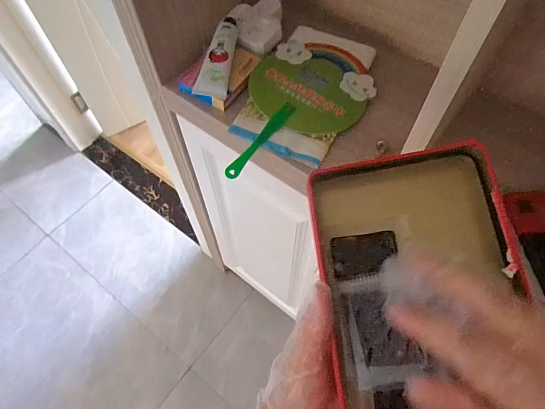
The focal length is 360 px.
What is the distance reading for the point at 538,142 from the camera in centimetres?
54.6

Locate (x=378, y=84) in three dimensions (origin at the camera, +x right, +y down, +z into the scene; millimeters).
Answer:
(169, -190, 578)

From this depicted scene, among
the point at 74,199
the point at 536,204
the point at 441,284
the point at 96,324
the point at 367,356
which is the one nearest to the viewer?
the point at 441,284

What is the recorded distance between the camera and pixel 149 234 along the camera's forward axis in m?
1.486

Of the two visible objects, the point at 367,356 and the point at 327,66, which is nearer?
the point at 367,356

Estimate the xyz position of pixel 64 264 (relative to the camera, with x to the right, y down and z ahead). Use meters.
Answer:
(-0.822, 0.235, 1.434)

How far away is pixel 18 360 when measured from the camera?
49.53 inches

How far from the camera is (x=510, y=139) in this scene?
56.0 centimetres

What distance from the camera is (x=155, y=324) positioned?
4.270 ft

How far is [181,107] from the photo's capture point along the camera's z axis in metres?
0.619

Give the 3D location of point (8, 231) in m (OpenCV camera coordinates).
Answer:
(-1.110, 0.112, 1.530)

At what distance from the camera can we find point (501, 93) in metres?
0.543

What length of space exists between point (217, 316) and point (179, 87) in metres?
0.944

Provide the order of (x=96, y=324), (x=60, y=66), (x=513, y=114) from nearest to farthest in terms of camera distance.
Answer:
1. (x=513, y=114)
2. (x=96, y=324)
3. (x=60, y=66)

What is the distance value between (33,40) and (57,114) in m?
0.317

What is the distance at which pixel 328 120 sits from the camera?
545mm

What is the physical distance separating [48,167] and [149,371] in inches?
43.20

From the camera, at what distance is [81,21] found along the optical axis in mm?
1329

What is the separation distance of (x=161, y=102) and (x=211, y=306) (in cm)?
87.4

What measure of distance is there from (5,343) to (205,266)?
742 mm

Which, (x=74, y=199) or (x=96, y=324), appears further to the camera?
(x=74, y=199)

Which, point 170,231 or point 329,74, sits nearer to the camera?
point 329,74

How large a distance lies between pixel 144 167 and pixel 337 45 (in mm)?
1272
